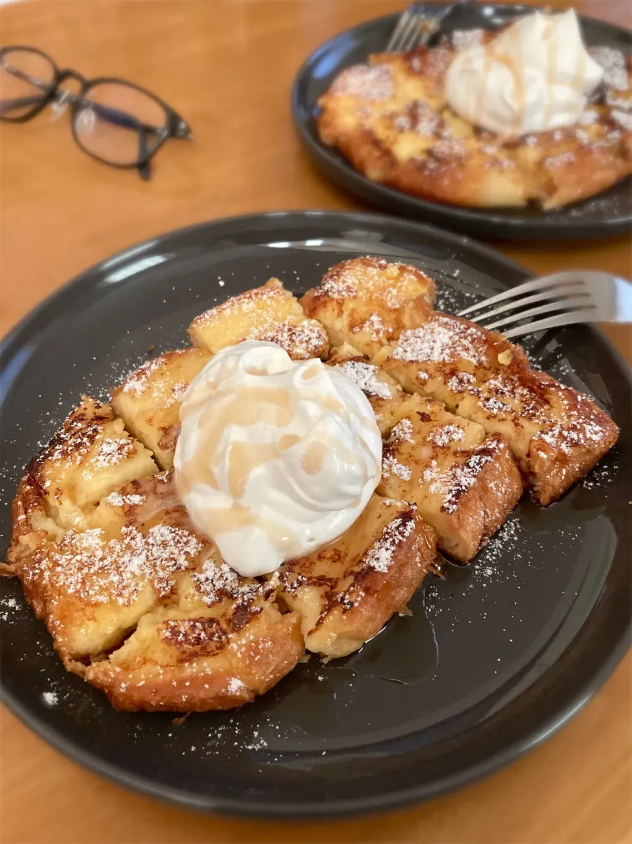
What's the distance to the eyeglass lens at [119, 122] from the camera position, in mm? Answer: roughly 509 mm
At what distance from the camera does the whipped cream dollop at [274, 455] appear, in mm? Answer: roughly 289 mm
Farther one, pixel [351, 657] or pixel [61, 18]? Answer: pixel [61, 18]
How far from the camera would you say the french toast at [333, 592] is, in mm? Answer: roughly 298 mm
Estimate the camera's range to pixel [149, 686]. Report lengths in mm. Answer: roughly 278 mm
